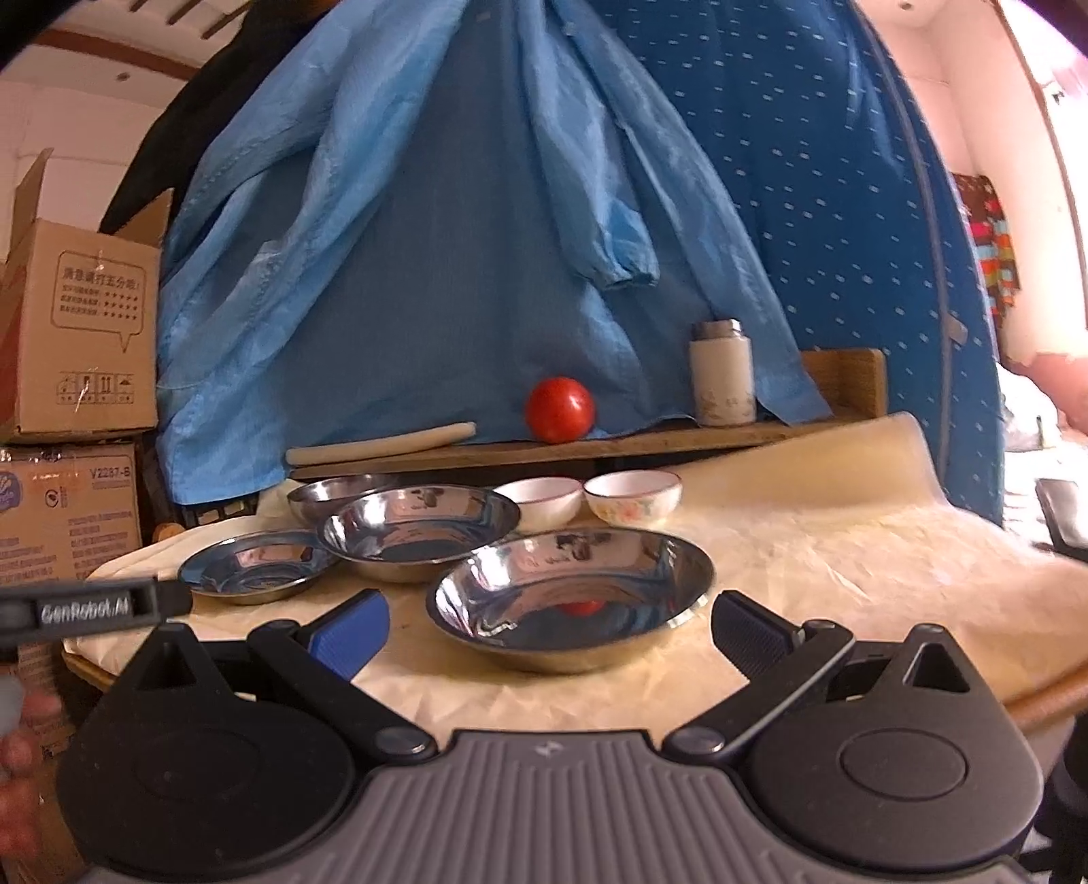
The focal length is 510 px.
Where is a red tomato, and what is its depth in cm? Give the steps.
Pixel: (559, 410)
Edge pixels: (525, 415), (595, 405)
Apparent span = √((595 - 525)² + (415 - 405)²) = 71 px
Real span ≈ 7.2 cm
Distance from the camera = focal length × real span / apparent span = 510 × 7.2 / 71 = 51.7 cm
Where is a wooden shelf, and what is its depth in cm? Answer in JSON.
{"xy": [613, 444], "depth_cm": 48.4}
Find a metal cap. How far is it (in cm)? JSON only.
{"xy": [717, 330], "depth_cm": 47.9}
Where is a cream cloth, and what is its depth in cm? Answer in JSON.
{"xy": [817, 545], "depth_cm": 32.3}
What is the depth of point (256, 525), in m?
0.501
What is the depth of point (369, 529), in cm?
40.1
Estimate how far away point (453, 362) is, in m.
0.573
